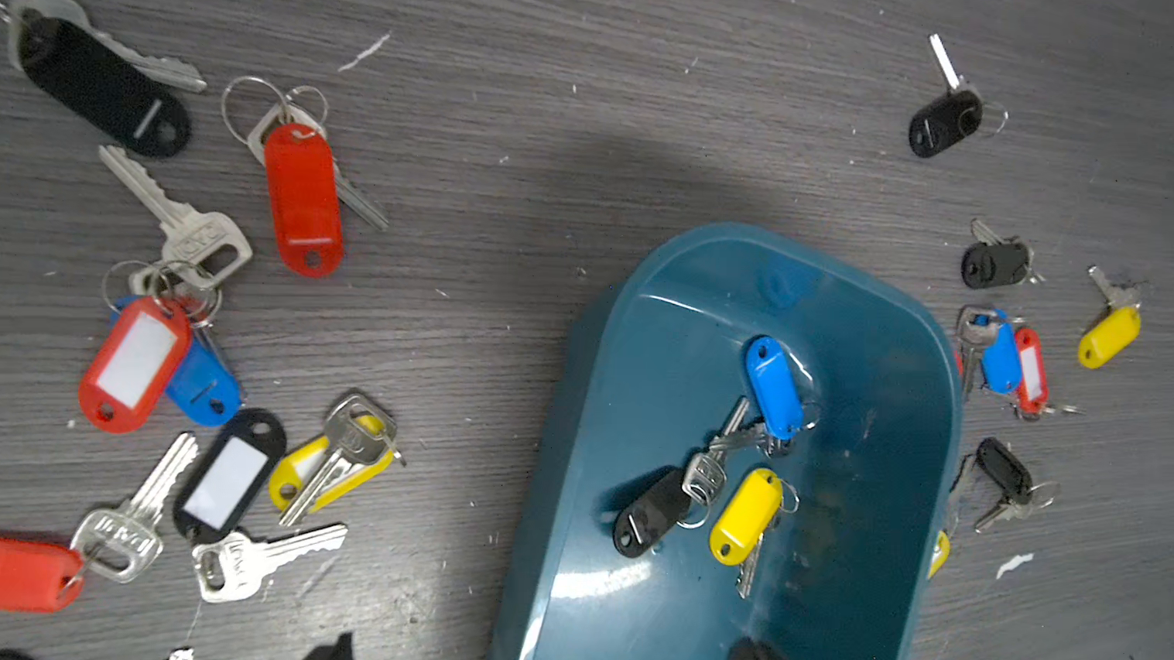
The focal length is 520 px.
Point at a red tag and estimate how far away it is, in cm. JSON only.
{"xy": [138, 359], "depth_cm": 17.0}
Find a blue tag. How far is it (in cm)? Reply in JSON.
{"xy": [768, 363], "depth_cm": 24.8}
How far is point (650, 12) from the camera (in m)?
0.226
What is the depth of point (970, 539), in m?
0.313
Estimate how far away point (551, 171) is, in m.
0.218
